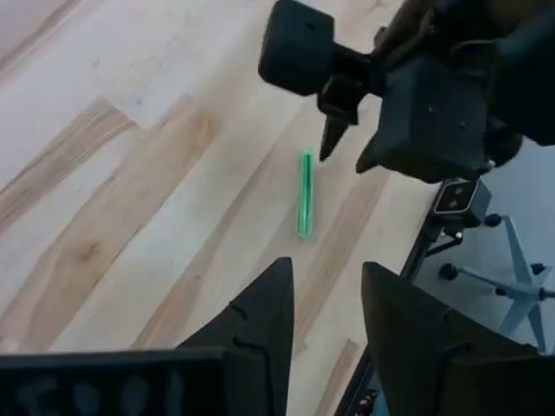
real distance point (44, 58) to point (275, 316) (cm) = 29.4
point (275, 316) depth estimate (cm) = 7.1
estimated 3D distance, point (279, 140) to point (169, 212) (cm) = 11.9
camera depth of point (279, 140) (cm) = 34.7
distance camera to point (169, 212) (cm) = 29.9
